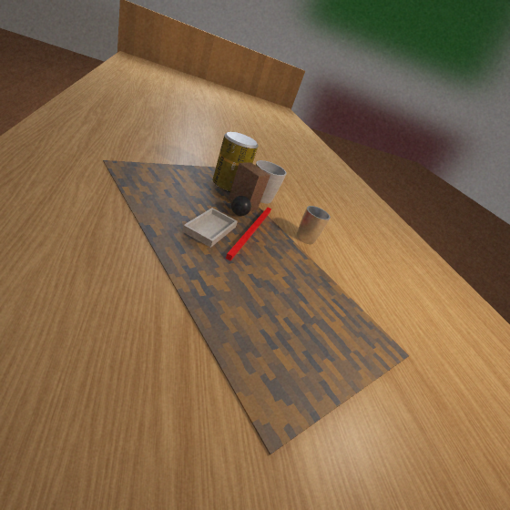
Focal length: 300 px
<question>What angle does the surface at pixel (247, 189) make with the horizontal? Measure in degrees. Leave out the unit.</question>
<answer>90</answer>
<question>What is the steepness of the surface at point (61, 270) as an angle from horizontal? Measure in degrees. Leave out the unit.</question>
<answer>0</answer>
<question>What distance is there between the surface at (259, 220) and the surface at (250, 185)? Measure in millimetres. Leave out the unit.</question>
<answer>72</answer>
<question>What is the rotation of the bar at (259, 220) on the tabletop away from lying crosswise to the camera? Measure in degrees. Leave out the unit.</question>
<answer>70</answer>
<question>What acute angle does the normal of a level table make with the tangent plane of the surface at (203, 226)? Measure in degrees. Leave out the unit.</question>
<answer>88</answer>
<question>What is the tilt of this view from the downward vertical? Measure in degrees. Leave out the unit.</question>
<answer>56</answer>
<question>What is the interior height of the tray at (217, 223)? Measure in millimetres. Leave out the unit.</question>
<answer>10</answer>
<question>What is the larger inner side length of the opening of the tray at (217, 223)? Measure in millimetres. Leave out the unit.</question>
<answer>84</answer>
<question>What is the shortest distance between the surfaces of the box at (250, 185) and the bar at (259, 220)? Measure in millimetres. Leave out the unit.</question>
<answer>17</answer>
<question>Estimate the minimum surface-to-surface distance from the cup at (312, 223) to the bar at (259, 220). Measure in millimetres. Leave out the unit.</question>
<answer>70</answer>
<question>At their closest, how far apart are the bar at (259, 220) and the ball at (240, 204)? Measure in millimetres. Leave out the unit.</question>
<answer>21</answer>
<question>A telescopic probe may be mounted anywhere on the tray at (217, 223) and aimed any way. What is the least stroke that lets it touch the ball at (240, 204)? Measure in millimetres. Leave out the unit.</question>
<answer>28</answer>
